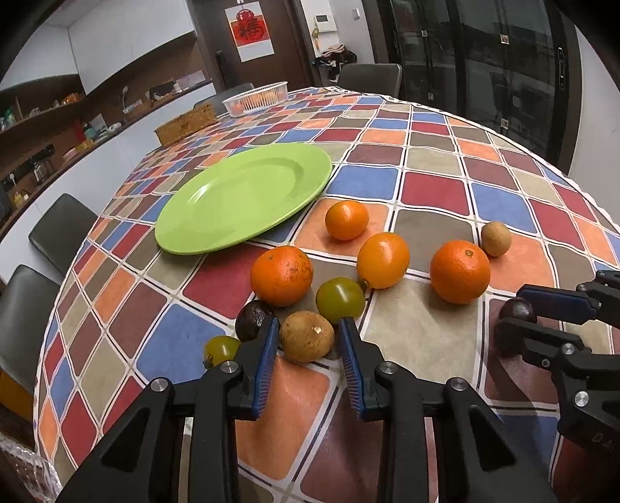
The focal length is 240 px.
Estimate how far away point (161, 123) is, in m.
1.390
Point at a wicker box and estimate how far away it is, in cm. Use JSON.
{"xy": [197, 119], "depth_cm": 74.1}
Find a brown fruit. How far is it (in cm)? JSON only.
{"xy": [306, 336], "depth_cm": 11.4}
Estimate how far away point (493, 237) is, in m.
0.132
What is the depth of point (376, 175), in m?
0.243
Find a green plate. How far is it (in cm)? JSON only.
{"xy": [240, 198], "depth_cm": 26.3}
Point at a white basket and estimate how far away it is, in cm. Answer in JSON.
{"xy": [266, 96], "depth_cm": 70.0}
